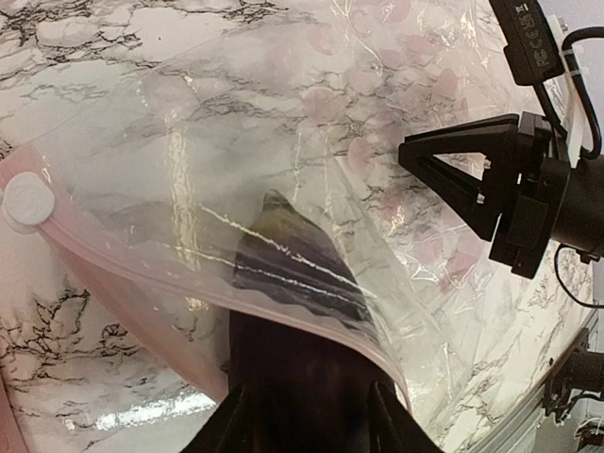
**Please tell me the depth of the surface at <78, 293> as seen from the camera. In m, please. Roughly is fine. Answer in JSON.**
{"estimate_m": 0.12}

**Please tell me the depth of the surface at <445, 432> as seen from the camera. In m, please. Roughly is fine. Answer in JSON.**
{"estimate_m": 0.22}

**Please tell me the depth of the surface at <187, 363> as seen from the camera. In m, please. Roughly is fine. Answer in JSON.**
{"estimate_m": 0.14}

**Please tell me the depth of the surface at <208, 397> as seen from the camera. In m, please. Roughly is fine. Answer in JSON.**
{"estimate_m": 0.14}

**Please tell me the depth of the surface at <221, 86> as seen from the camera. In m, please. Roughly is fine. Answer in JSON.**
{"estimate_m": 0.16}

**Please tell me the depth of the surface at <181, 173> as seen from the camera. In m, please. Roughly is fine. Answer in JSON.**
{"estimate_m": 0.15}

